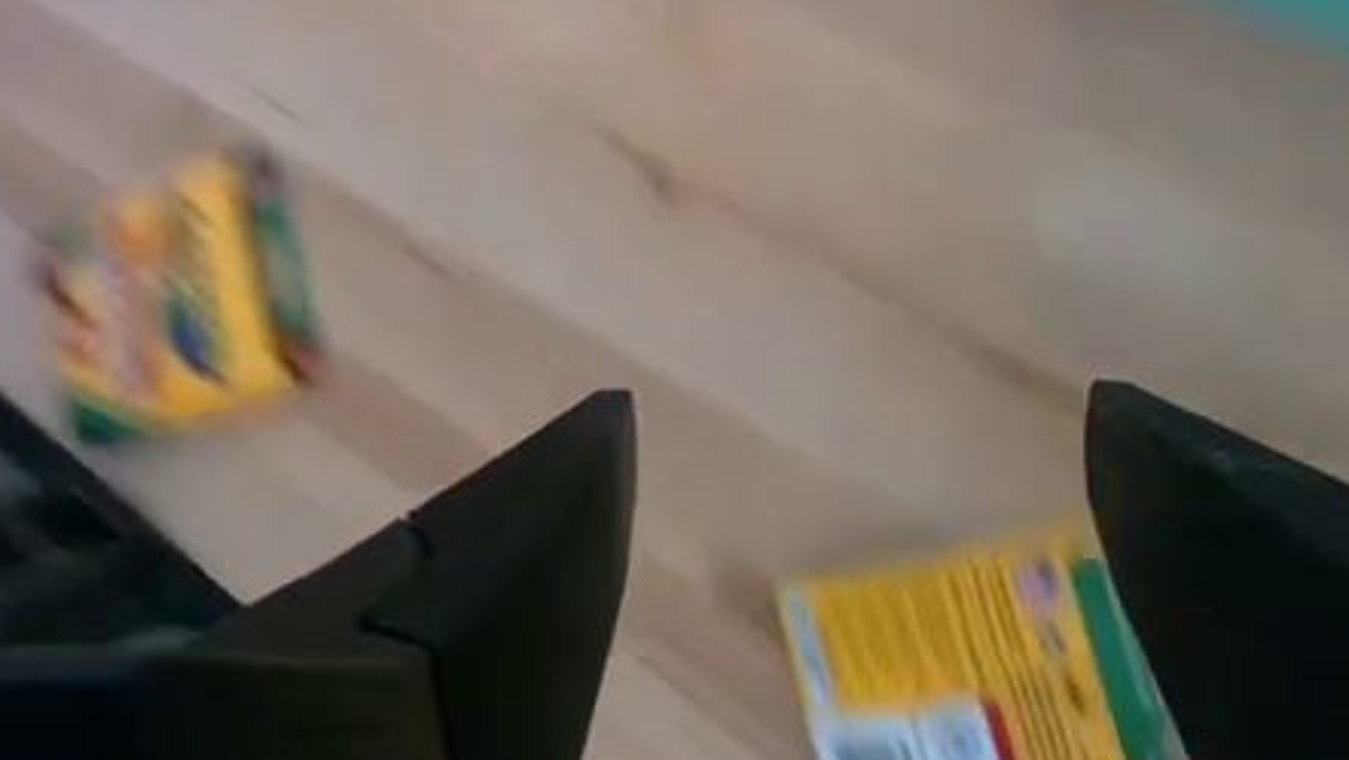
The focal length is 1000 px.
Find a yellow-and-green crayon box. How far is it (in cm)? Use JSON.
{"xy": [175, 279], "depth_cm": 30.2}
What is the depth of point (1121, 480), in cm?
10.1
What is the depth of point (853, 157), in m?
0.21
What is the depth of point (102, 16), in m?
0.33
